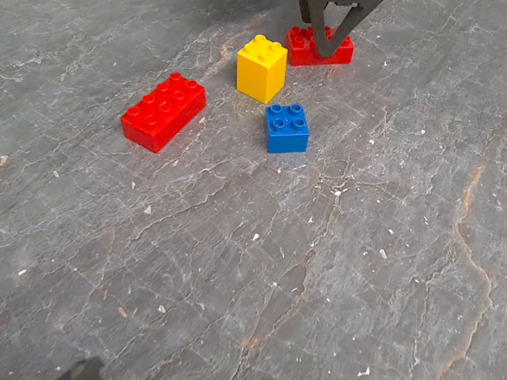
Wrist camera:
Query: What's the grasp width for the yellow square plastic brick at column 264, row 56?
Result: about 4.4 centimetres
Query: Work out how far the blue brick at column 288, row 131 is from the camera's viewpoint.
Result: about 31.5 centimetres
